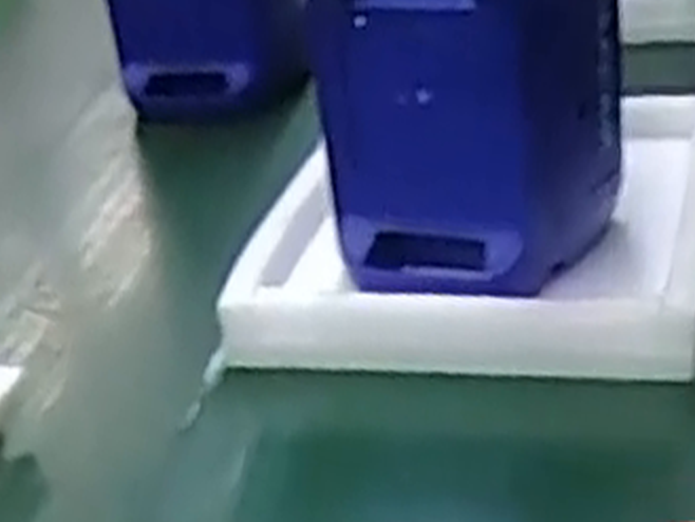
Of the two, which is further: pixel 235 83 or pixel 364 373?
pixel 235 83

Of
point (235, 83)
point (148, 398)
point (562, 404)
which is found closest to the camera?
point (562, 404)

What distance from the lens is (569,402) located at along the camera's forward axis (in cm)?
90.3

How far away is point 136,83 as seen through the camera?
154.0 cm

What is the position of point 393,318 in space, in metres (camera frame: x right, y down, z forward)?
(0.028, 0.034, 0.930)

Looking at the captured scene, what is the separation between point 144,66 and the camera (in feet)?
5.032

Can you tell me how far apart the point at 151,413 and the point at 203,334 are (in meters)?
0.094

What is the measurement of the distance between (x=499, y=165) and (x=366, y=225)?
10.3 cm

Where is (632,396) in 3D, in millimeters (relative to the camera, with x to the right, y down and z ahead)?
(164, 78, 896)

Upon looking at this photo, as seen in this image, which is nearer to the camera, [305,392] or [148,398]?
[305,392]

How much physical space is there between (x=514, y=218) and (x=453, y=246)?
5.2cm

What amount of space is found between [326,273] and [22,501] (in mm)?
247

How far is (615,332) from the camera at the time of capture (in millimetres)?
869

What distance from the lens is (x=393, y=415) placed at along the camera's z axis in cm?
91.7

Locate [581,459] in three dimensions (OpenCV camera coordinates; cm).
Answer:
(13.7, 11.6, 90.7)

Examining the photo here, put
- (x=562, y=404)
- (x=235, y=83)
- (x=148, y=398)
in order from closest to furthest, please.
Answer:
(x=562, y=404) → (x=148, y=398) → (x=235, y=83)

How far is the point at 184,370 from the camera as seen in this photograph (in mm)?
986

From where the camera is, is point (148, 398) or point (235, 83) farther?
point (235, 83)

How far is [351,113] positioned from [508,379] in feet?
0.653

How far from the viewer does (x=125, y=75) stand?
1542 millimetres

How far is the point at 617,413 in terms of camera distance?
2.968 ft

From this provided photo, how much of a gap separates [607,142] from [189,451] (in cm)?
31.1

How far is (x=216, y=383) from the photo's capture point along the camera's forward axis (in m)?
0.967
